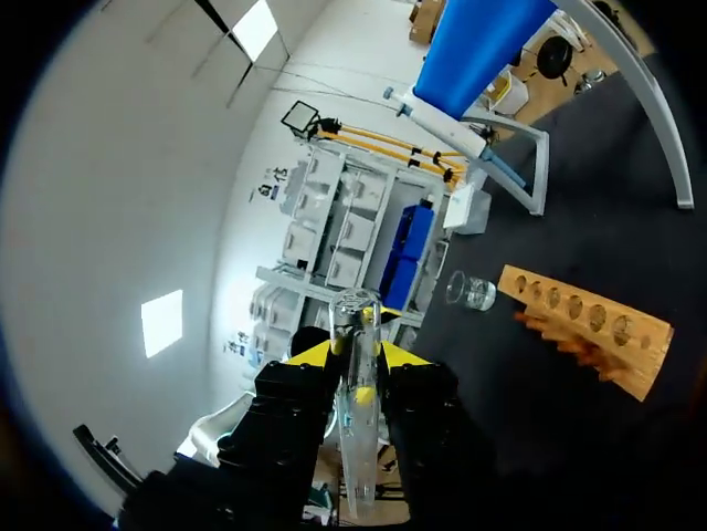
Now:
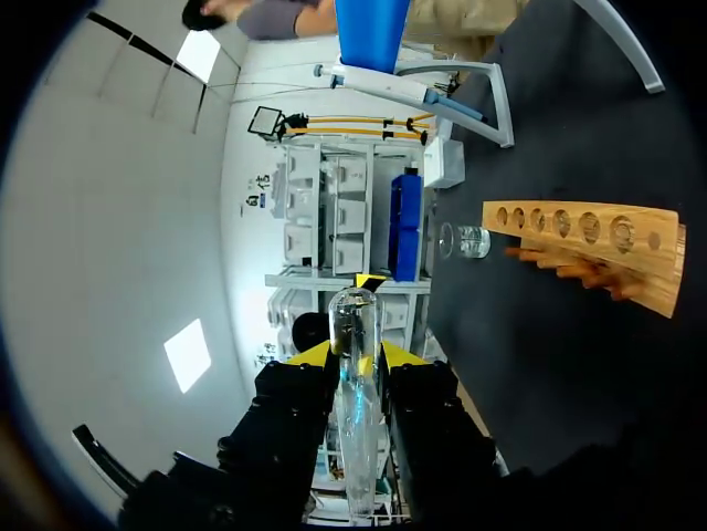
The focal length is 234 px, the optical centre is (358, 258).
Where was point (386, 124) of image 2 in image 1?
[414, 152]
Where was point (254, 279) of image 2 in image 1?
[245, 267]
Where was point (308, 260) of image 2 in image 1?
[304, 263]
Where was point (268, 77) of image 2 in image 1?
[314, 74]
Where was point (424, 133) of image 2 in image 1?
[449, 171]
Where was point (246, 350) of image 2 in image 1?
[219, 333]
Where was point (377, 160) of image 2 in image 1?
[395, 185]
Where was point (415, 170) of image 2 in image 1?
[430, 204]
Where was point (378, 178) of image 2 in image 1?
[391, 202]
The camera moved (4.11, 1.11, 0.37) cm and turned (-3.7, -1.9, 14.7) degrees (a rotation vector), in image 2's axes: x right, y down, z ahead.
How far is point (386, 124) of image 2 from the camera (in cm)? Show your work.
In image 1: (414, 152)
Lens distortion: too large to triangulate
Depth by eye ≈ 172.6 cm
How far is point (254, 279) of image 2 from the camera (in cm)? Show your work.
In image 1: (245, 267)
Lens distortion: too large to triangulate
Depth by eye ≈ 249.9 cm
